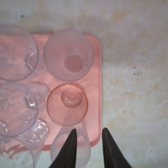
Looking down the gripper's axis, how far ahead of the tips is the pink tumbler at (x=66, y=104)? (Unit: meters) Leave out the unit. 0.132
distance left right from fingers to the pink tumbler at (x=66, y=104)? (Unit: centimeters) 5.7 to the left
